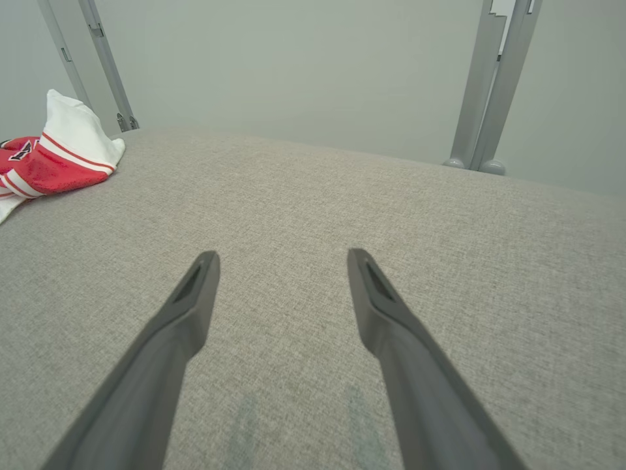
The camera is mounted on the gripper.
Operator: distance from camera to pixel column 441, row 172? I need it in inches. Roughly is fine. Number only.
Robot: 13
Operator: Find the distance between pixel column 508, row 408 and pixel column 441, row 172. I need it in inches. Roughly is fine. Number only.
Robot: 9
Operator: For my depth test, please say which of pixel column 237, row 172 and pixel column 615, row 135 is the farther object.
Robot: pixel column 615, row 135
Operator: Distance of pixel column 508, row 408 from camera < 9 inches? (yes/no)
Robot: yes
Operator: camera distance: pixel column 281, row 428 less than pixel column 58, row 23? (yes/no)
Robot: yes
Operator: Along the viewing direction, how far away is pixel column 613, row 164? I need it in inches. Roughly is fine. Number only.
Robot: 22
